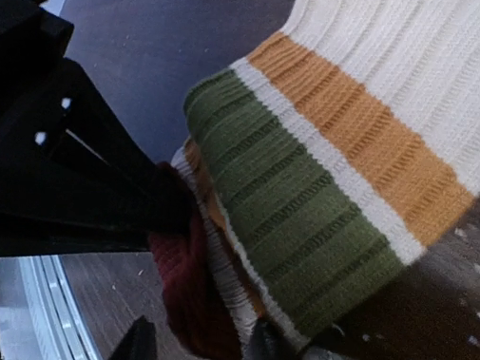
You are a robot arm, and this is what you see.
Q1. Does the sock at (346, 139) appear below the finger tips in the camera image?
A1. no

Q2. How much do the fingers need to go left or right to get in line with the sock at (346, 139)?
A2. 4.0 centimetres to the right

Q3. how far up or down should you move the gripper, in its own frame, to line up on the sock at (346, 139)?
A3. 5.9 centimetres up

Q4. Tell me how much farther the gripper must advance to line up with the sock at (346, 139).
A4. 1.6 centimetres

